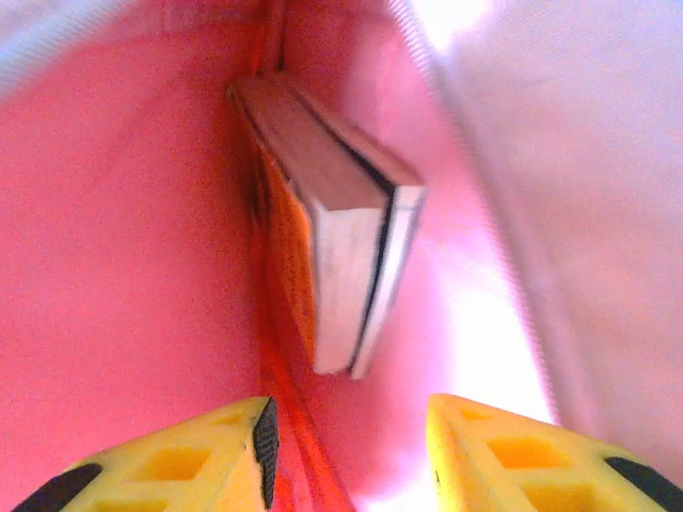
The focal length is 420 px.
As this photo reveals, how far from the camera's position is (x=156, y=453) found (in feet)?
0.226

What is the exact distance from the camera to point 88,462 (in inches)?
2.52

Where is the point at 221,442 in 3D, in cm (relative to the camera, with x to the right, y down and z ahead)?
(-2.1, 3.2, 7.0)

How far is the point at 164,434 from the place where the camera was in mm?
73

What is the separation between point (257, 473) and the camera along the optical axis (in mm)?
77

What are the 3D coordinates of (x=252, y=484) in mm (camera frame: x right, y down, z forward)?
(-16, 41, 73)

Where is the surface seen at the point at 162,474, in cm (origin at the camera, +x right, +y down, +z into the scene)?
(-3.0, 3.6, 6.8)

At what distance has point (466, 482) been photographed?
0.065m

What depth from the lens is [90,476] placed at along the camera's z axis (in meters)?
0.060

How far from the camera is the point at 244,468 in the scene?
69 mm

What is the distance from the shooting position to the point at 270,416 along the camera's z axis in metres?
0.087

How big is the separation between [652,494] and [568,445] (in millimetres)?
13

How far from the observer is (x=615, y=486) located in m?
0.055
